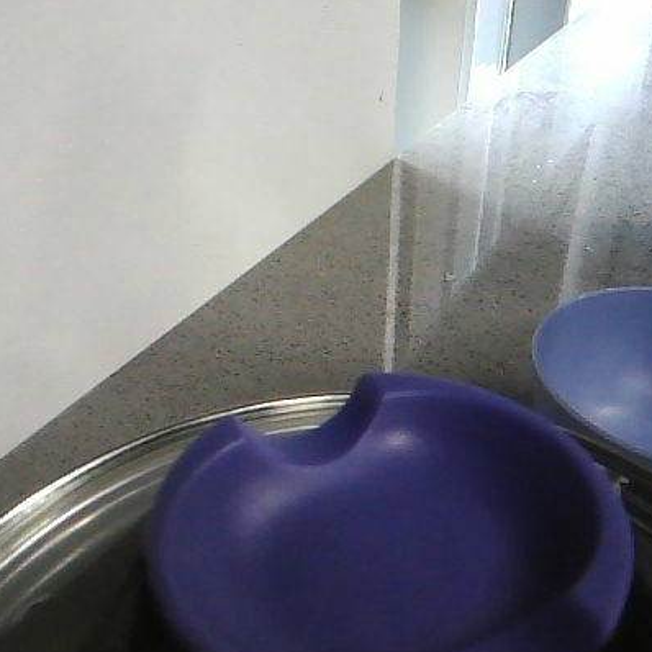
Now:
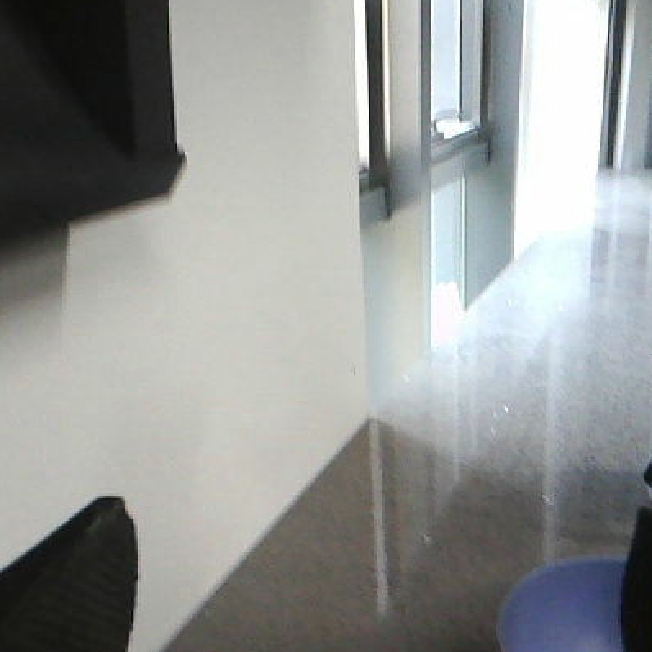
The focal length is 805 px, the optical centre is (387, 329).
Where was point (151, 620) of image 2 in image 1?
[123, 321]
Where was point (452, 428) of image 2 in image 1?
[487, 175]
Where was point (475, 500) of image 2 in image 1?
[507, 244]
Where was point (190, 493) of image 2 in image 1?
[176, 185]
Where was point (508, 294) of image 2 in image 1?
[561, 53]
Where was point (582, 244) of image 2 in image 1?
[649, 12]
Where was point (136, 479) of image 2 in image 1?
[105, 145]
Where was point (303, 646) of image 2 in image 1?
[300, 363]
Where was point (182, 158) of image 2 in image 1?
out of view
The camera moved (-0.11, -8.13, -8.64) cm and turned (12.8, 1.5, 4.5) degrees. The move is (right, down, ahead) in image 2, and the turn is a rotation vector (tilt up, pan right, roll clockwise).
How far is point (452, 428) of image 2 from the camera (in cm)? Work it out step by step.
Match in image 1: (487, 175)
Lens distortion: small
With the camera's turn undone = (487, 175) rotated by (-12.8, -1.5, -4.5) degrees = (459, 350)
Disparity in y = 350 - 428 = -78 px
Pixels from centre = 350 - 329 = 21 px
Depth = (focal length * move down - pixels from centre * move ahead) / disparity = (805 * (-8.13) - 21 * (-8.64)) / (-78) = (-6544.65 - (-181.44)) / (-78) = -6363.21 / (-78) = 81.6 cm
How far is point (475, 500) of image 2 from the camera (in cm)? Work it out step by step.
Match in image 1: (507, 244)
Lens distortion: small
With the camera's turn undone = (507, 244) rotated by (-12.8, -1.5, -4.5) degrees = (486, 416)
Disparity in y = 416 - 500 = -84 px
Pixels from centre = 416 - 329 = 87 px
Depth = (focal length * move down - pixels from centre * move ahead) / disparity = (805 * (-8.13) - 87 * (-8.64)) / (-84) = (-6544.65 - (-751.68)) / (-84) = -5792.97 / (-84) = 69.0 cm
